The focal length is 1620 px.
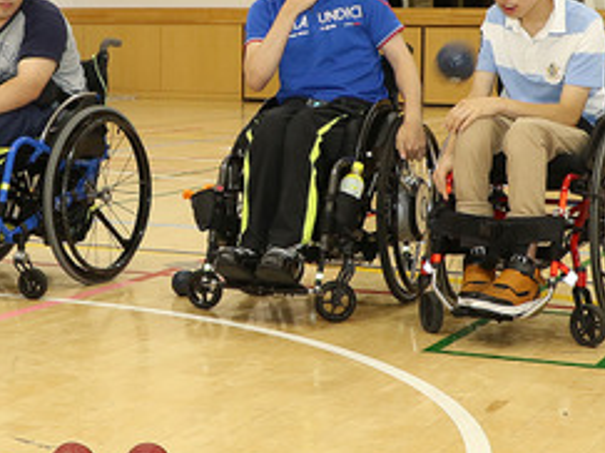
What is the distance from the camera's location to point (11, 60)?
4.79 meters

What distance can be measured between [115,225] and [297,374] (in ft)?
8.81

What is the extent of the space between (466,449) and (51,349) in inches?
49.6

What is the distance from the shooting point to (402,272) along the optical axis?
4.49 m

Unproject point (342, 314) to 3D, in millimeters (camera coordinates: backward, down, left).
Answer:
(-4245, 231, -104)

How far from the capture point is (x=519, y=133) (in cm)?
395

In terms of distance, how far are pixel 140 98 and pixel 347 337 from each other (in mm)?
12970

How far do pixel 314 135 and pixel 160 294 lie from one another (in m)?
0.82

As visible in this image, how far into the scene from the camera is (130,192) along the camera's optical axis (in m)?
7.17

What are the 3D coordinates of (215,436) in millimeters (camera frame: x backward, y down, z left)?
(-3080, 401, 166)

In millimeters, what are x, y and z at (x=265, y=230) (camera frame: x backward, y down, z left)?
(-4234, 10, 98)

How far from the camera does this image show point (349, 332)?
13.7ft

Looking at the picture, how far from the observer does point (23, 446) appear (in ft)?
9.70

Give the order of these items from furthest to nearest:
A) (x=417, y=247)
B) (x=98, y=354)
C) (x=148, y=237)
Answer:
1. (x=148, y=237)
2. (x=417, y=247)
3. (x=98, y=354)

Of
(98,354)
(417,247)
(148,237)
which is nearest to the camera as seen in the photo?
(98,354)

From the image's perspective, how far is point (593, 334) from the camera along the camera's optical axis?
398 centimetres

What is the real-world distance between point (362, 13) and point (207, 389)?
1395mm

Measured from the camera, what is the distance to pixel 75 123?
4628 millimetres

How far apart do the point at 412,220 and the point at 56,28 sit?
1.26 metres

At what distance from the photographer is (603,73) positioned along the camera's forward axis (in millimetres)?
4176

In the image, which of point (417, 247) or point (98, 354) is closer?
point (98, 354)
